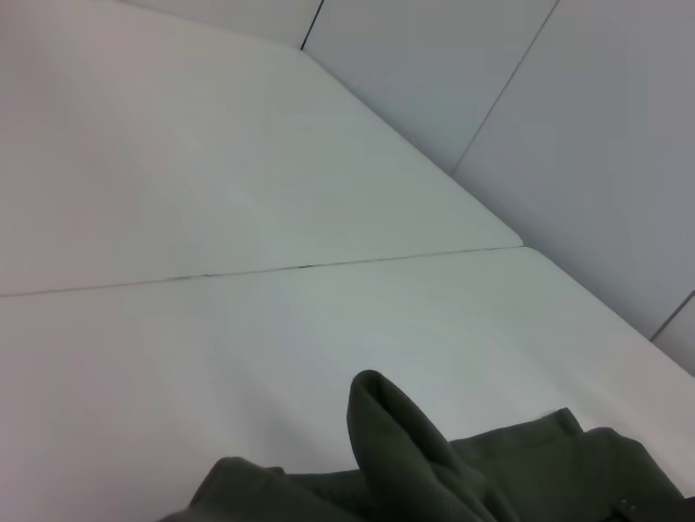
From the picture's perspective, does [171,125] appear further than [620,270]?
No

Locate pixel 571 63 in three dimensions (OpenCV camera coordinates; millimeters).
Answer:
(332, -290, 959)

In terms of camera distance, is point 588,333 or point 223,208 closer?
point 223,208

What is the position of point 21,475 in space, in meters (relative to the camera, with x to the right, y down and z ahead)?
(-0.156, 0.103, 0.328)

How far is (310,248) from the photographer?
0.66 meters

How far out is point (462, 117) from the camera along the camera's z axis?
1.08 m

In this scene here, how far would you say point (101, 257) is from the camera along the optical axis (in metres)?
0.49

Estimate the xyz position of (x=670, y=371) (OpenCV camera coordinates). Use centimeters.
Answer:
(41.2, 13.2, 83.4)

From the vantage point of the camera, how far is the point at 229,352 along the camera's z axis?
0.47 metres

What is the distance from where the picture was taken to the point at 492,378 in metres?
0.61

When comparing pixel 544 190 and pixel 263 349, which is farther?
pixel 544 190

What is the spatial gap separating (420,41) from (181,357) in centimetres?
83.2

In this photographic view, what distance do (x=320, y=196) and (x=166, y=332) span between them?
13.79 inches

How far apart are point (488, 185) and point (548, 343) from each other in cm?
39.2

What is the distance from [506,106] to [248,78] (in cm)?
39.7

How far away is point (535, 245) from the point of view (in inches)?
39.91

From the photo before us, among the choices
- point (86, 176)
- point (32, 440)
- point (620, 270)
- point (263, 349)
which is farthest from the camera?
point (620, 270)

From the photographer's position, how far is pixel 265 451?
41.2cm

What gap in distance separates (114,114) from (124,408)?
15.89 inches

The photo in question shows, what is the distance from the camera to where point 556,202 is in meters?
0.99

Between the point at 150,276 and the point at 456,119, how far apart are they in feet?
2.35

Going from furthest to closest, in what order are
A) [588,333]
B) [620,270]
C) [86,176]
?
[620,270]
[588,333]
[86,176]

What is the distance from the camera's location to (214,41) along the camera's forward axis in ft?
3.46
